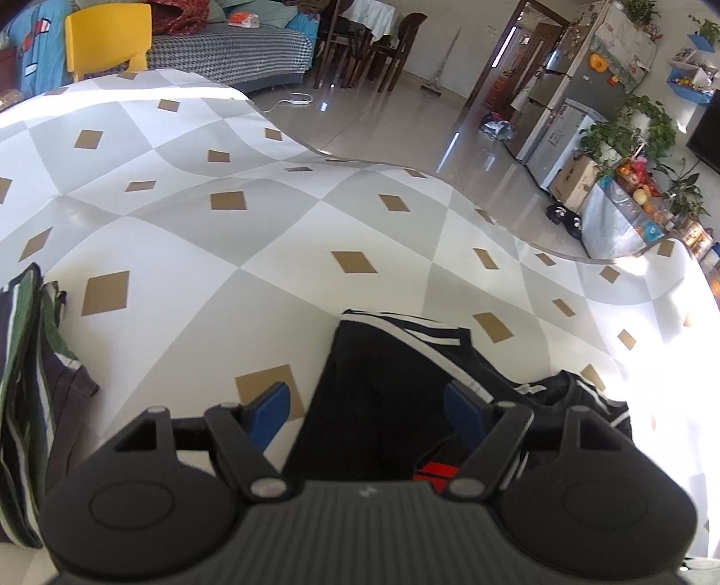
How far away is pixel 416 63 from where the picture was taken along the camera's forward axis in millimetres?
3538

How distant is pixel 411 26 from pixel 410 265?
2768 millimetres

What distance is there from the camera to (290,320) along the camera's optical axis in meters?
0.272

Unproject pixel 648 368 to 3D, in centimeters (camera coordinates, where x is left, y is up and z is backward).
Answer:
(-52.8, -11.1, -45.8)

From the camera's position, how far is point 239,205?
0.363 meters

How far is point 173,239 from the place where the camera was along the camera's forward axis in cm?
28.4

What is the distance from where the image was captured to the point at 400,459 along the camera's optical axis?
0.215 metres

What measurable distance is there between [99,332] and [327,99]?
2066 millimetres

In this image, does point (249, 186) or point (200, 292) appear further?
point (249, 186)

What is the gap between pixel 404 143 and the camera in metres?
1.700

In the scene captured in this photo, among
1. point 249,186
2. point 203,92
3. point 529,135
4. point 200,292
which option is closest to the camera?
point 200,292

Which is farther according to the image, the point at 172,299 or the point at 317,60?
the point at 317,60

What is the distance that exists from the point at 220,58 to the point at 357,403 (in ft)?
4.384

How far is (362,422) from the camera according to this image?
22.1cm

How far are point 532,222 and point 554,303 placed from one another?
1.300 metres

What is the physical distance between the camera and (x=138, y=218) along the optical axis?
0.290m

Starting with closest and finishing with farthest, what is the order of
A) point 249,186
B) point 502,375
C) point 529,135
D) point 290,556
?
point 290,556 < point 502,375 < point 249,186 < point 529,135

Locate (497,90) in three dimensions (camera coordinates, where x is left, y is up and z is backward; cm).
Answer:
(-177.4, 298.6, -359.6)

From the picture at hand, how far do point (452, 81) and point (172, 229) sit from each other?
4751 millimetres

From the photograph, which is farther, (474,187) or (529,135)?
(529,135)

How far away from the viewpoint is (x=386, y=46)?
215.2 cm

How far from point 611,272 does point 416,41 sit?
14.250ft

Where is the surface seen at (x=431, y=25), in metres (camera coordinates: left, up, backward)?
(-0.828, 3.685, -3.122)
